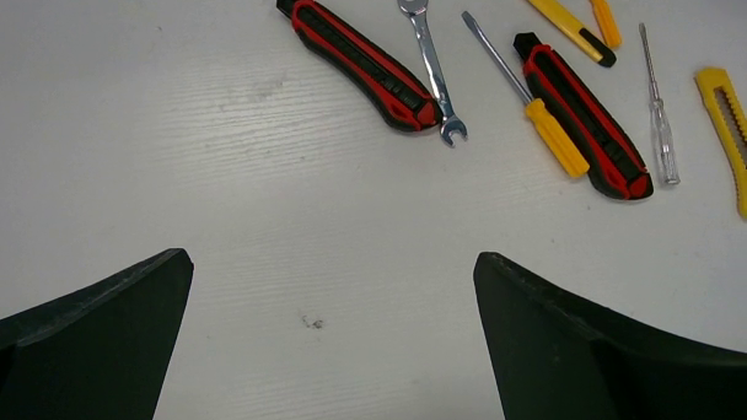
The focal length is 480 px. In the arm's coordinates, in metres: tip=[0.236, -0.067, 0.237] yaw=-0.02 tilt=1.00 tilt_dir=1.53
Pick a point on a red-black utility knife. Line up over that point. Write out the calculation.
Red-black utility knife: at (407, 106)
Going straight down, the gripper lands at: (333, 261)
Error right in the image ~ 0.055 m
Error up in the image ~ 0.117 m
Image right, in the arm's axes = (cos(yaw), sin(yaw)) = (cos(-0.02), sin(-0.02)) = (1.000, -0.020)
Image up, in the arm's axes = (-sin(yaw), cos(yaw)) = (0.020, 1.000)
Move = error right * image right + error up * image up = 0.055 * (1.000, -0.020) + 0.117 * (0.020, 1.000) = (0.057, 0.116) m
New position = tip + move = (0.236, -0.067) + (0.057, 0.116) = (0.293, 0.049) m
Distance to move = sqrt(0.057**2 + 0.116**2) = 0.129 m
Already lined up (within 0.02 m)? 0.129 >= 0.02, so no
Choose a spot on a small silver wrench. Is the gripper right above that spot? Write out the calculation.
Small silver wrench: at (415, 7)
Going straight down, the gripper lands at: (333, 261)
Error right in the image ~ 0.064 m
Error up in the image ~ 0.203 m
Image right, in the arm's axes = (cos(yaw), sin(yaw)) = (cos(-0.02), sin(-0.02)) = (1.000, -0.020)
Image up, in the arm's axes = (-sin(yaw), cos(yaw)) = (0.020, 1.000)
Move = error right * image right + error up * image up = 0.064 * (1.000, -0.020) + 0.203 * (0.020, 1.000) = (0.068, 0.202) m
New position = tip + move = (0.236, -0.067) + (0.068, 0.202) = (0.304, 0.135) m
Distance to move = sqrt(0.068**2 + 0.202**2) = 0.213 m
Lined up (within 0.02 m)? 0.213 >= 0.02, so no
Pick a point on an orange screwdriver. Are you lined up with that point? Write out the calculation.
Orange screwdriver: at (603, 15)
Going straight down, the gripper lands at: (333, 261)
Error right in the image ~ 0.215 m
Error up in the image ~ 0.197 m
Image right, in the arm's axes = (cos(yaw), sin(yaw)) = (cos(-0.02), sin(-0.02)) = (1.000, -0.020)
Image up, in the arm's axes = (-sin(yaw), cos(yaw)) = (0.020, 1.000)
Move = error right * image right + error up * image up = 0.215 * (1.000, -0.020) + 0.197 * (0.020, 1.000) = (0.219, 0.193) m
New position = tip + move = (0.236, -0.067) + (0.219, 0.193) = (0.455, 0.126) m
Distance to move = sqrt(0.219**2 + 0.193**2) = 0.292 m
Lined up (within 0.02 m)? 0.292 >= 0.02, so no
